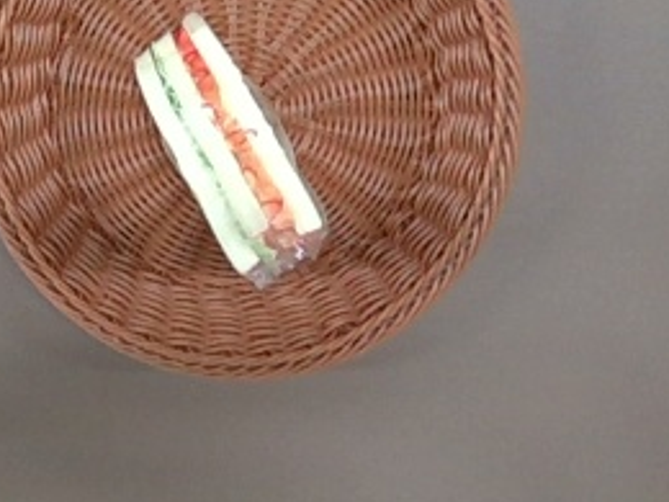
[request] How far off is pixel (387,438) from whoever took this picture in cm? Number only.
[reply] 64.7
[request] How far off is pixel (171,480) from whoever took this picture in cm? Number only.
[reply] 63.6
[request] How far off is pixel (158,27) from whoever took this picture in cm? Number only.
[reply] 55.3
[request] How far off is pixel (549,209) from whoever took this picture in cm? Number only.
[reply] 62.2
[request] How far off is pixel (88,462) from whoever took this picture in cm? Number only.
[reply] 62.6
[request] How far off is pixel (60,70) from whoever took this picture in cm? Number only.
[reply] 55.0
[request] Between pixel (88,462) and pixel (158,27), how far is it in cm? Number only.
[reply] 27.7
